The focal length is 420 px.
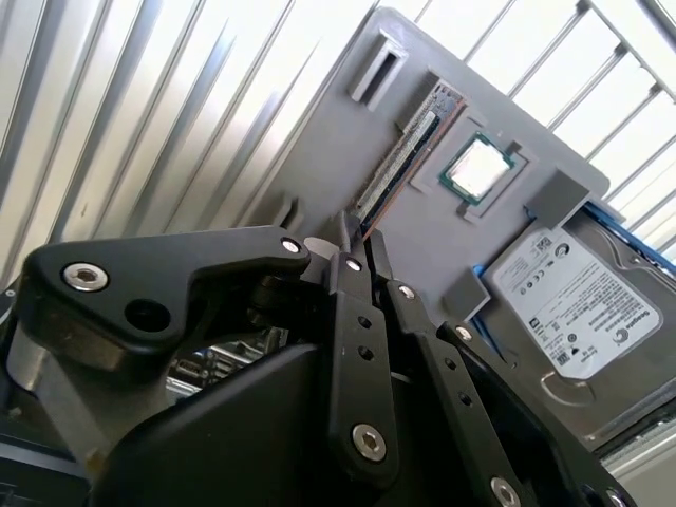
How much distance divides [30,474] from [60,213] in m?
0.16

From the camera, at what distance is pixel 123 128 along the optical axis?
253mm

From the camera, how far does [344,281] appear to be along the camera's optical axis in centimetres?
10.6

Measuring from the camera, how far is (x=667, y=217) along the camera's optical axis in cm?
31.7

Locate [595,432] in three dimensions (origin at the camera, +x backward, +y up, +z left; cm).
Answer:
(-20.5, -8.9, -12.8)

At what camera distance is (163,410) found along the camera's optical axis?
0.06 m

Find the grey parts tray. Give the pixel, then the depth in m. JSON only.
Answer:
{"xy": [318, 158], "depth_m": 0.267}

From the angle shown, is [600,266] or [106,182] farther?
[106,182]

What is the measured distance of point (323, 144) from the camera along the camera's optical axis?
10.33 inches

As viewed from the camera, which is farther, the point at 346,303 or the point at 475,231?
the point at 475,231

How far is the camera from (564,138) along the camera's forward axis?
27.8cm

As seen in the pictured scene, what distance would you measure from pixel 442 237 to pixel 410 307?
200 mm

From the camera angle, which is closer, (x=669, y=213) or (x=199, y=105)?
(x=199, y=105)

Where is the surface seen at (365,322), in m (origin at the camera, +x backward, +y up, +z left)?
(-0.094, -0.016, -0.007)

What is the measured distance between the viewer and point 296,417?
2.71 inches

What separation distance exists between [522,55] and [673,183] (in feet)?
0.53

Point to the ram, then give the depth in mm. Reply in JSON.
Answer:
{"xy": [407, 153], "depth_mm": 139}

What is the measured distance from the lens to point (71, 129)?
9.91 inches

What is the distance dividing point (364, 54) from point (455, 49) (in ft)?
0.18
